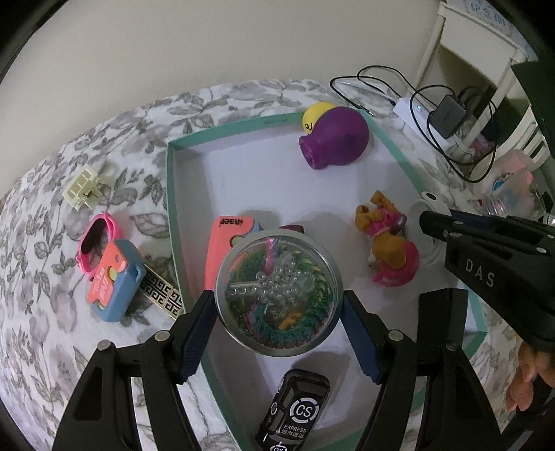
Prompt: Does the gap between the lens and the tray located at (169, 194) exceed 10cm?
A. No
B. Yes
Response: B

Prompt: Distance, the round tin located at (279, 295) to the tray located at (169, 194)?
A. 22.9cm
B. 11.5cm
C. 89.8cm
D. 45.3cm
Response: B

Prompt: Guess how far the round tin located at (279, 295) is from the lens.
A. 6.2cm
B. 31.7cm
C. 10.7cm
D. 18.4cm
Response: C

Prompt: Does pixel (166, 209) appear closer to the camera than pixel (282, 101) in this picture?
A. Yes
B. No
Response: A

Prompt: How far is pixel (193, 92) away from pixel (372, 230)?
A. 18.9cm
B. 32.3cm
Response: B

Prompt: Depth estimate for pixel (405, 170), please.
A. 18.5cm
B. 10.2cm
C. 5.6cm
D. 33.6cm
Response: A

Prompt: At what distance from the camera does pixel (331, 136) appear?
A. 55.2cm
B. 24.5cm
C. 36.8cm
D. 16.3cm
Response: D

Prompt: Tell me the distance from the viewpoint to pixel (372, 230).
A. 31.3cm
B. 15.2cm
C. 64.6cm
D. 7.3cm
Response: B

